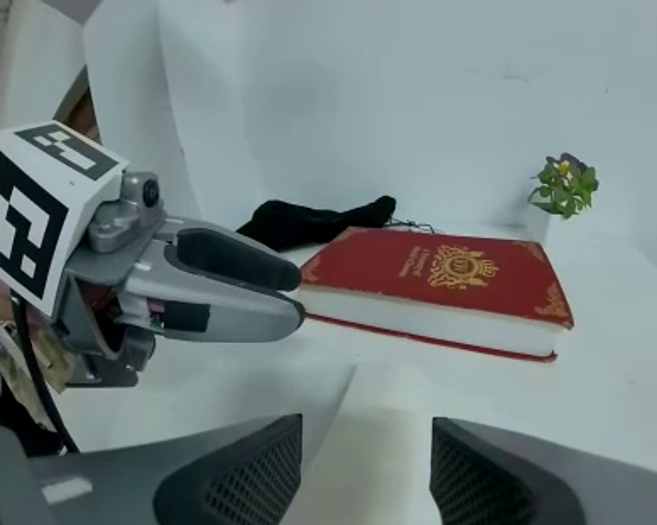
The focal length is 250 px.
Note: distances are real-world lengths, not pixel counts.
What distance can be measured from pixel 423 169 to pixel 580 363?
41.5 cm

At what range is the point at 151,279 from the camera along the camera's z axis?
0.387 ft

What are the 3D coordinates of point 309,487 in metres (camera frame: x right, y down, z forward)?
(-0.016, 0.135, 0.121)

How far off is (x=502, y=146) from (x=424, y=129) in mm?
144

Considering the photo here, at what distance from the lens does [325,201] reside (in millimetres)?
585

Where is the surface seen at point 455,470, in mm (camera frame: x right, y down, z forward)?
(40, 67, 60)

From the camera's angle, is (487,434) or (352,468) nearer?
(487,434)

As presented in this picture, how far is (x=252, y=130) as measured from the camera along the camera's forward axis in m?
0.577

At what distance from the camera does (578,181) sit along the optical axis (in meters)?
0.267

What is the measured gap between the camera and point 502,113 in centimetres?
35.4

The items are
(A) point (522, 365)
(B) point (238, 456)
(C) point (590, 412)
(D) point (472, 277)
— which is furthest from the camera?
(D) point (472, 277)

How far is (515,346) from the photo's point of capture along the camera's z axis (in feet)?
0.581

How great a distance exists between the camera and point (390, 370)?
0.198 metres

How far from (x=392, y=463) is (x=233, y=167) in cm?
61.1

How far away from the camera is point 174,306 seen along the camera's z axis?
0.394 feet

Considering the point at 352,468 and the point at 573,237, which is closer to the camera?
the point at 352,468

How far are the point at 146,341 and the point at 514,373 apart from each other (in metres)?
0.279
